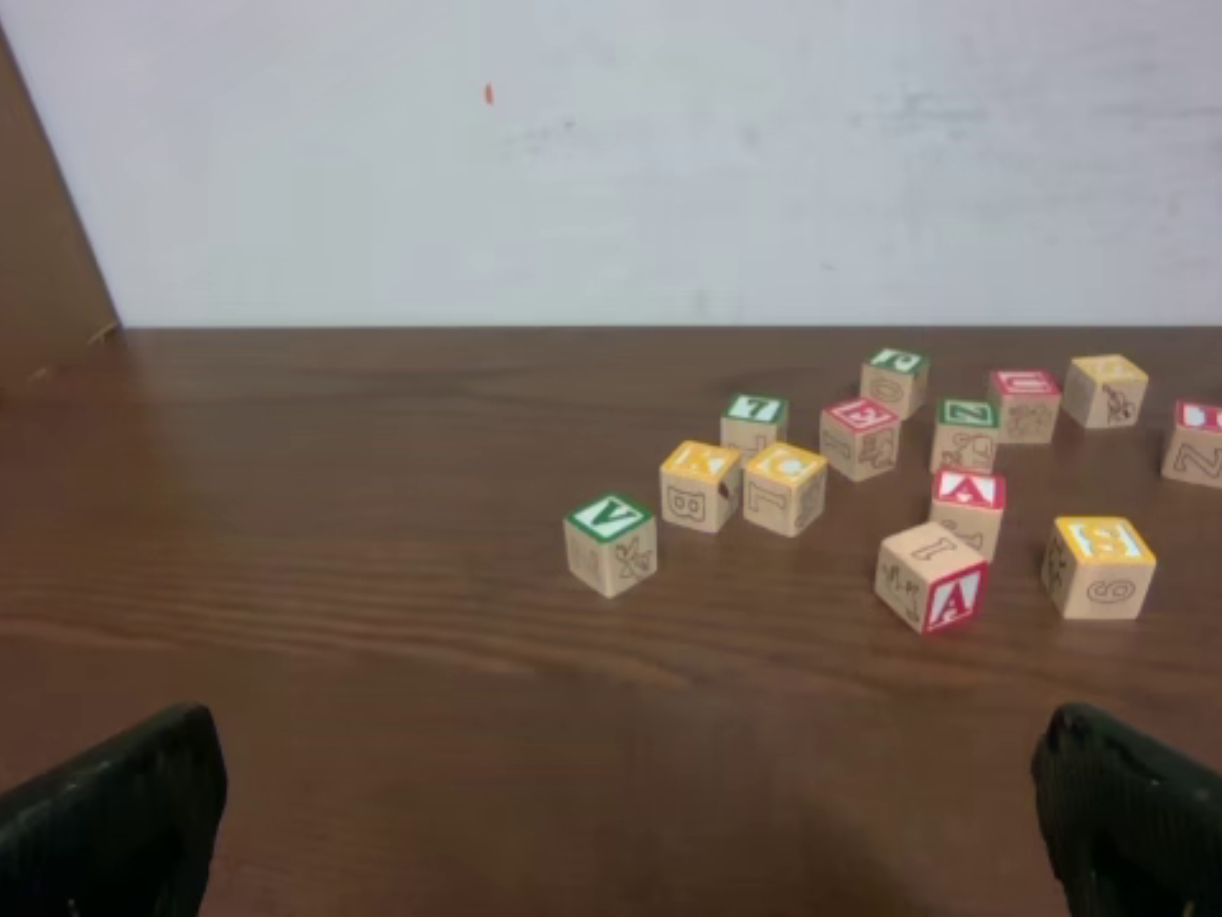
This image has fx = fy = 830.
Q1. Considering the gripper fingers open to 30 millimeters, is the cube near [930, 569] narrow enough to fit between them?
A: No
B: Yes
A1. A

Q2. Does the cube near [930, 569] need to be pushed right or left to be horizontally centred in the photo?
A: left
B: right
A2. A

